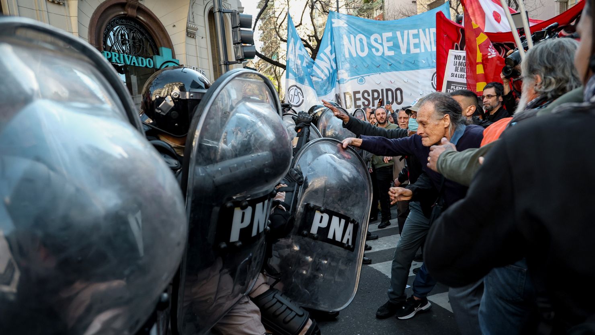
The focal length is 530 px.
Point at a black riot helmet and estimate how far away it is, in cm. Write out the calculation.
Pixel: (172, 99)
Opposite edges: (153, 127), (192, 69)
Apparent size = sqrt((192 - 153)^2 + (127 - 69)^2) = 70 px
Actual size ≈ 30.4 cm
Distance = focal length * actual size / apparent size = 530 * 30.4 / 70 = 230.2 cm
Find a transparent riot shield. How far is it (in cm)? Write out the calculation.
Pixel: (326, 227)
Opposite edges: (314, 307), (338, 141)
Apparent size = sqrt((338 - 314)^2 + (307 - 141)^2) = 168 px
Actual size ≈ 87.7 cm
Distance = focal length * actual size / apparent size = 530 * 87.7 / 168 = 276.7 cm
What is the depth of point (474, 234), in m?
1.459
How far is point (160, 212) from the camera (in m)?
1.346
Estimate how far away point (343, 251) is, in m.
2.772
